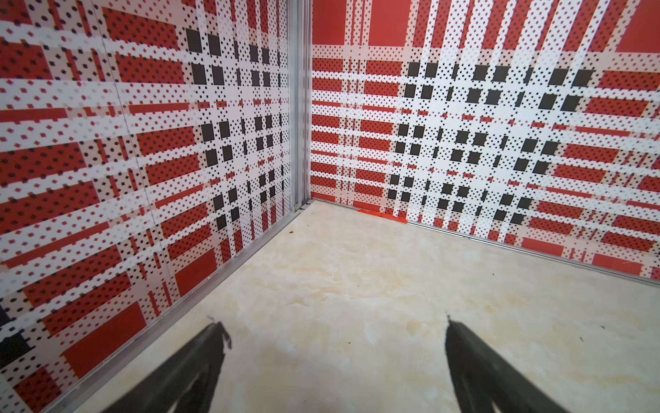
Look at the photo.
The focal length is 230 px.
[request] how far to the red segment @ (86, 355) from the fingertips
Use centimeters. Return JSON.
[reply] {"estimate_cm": 31.9}
